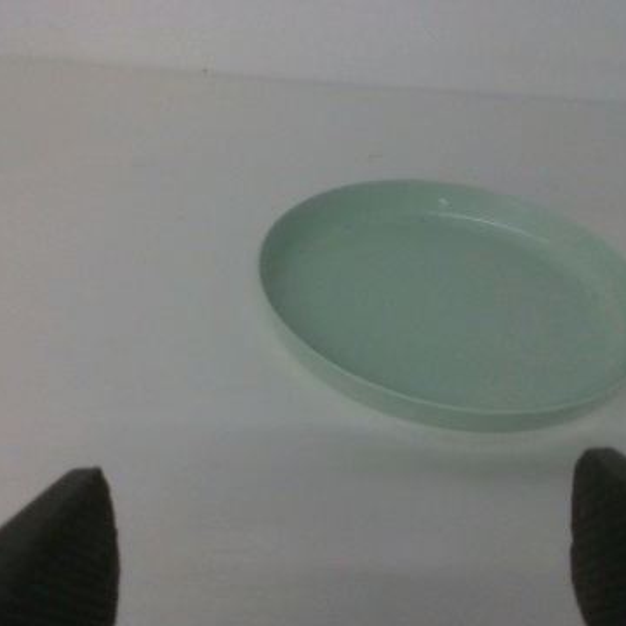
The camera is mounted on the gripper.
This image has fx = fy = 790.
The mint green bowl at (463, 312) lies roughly 26.4cm from the fingertips.
